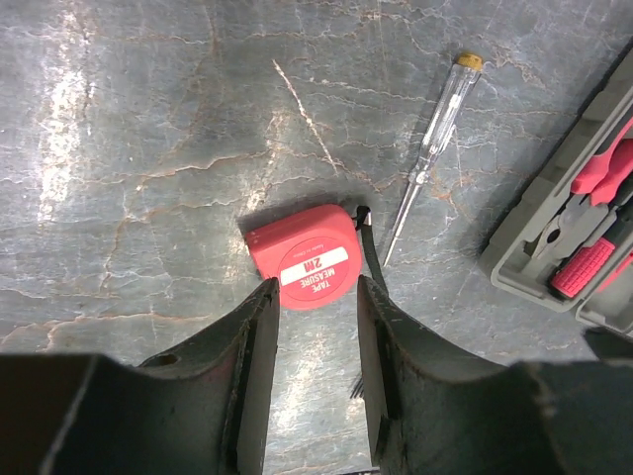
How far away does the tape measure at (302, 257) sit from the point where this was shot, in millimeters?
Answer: 212 mm.
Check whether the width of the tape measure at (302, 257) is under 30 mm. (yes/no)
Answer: No.
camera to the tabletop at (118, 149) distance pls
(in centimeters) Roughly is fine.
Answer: 17 cm.
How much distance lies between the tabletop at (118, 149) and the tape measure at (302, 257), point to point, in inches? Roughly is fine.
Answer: 4 in.
